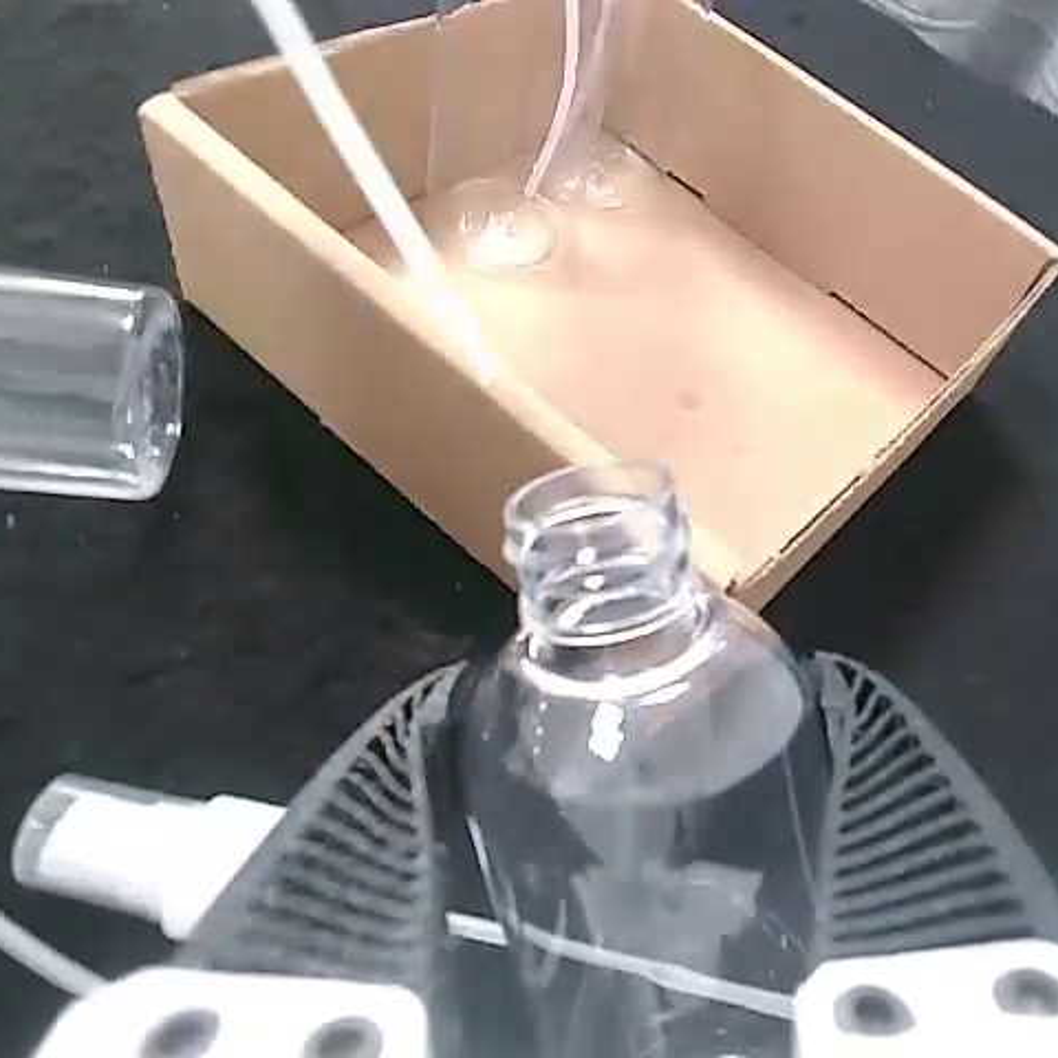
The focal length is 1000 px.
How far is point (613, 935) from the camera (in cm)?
10.8
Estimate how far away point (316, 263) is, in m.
0.185
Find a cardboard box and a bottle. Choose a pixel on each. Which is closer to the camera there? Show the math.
Cardboard box: at (796, 292), depth ≈ 30.2 cm
Bottle: at (644, 765), depth ≈ 10.2 cm
Compare the depths: 10.2 < 30.2
Closer: bottle
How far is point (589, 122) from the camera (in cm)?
28.0
